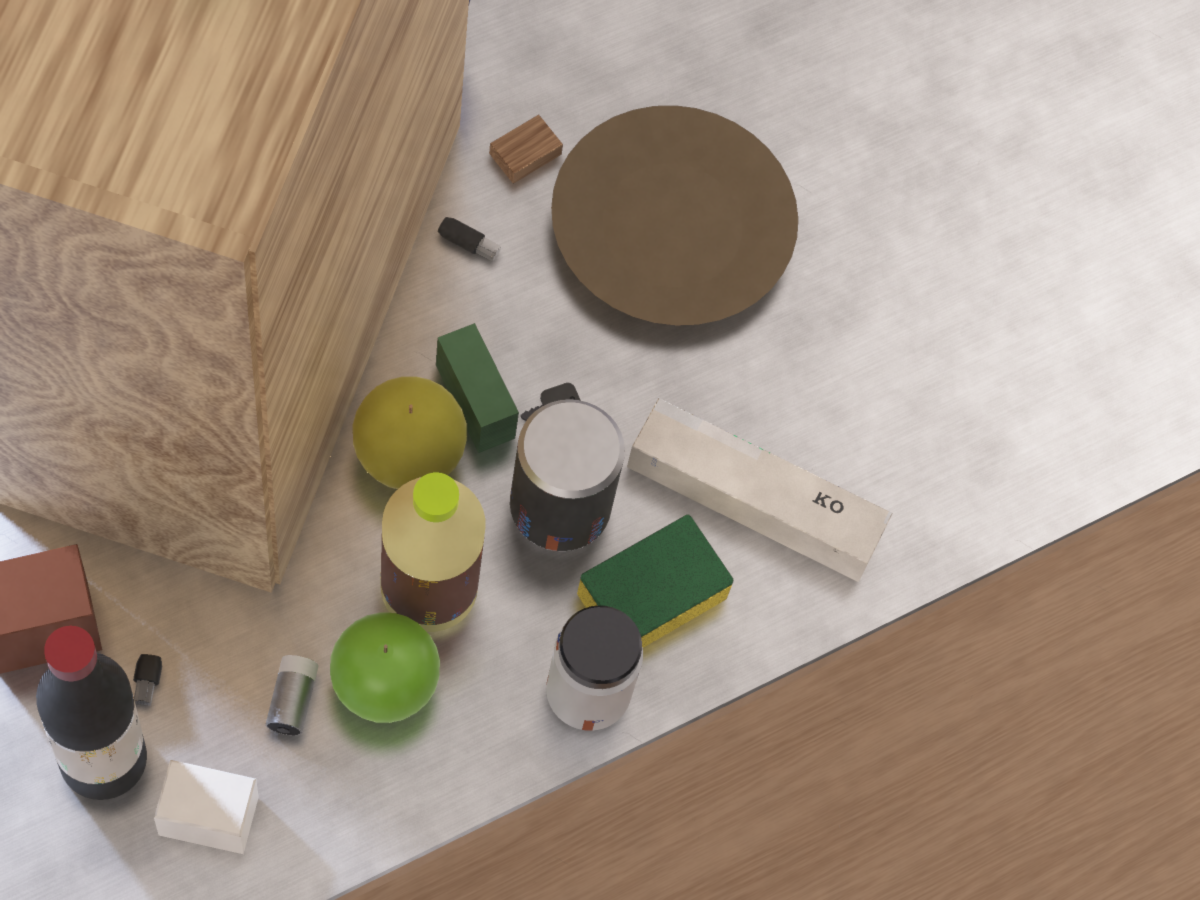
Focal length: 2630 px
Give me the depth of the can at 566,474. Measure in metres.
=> Depth: 1.80 m.
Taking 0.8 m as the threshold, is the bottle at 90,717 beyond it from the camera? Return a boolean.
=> True
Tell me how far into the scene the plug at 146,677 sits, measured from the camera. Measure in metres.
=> The camera is 1.82 m from the plug at 146,677.
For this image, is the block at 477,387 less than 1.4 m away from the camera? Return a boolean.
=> False
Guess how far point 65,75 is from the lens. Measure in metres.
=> Maybe 1.43 m.
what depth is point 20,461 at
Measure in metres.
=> I'd say 1.78 m.
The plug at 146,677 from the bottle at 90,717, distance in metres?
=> Somewhere around 0.17 m.
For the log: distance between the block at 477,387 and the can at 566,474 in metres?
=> Around 0.13 m.
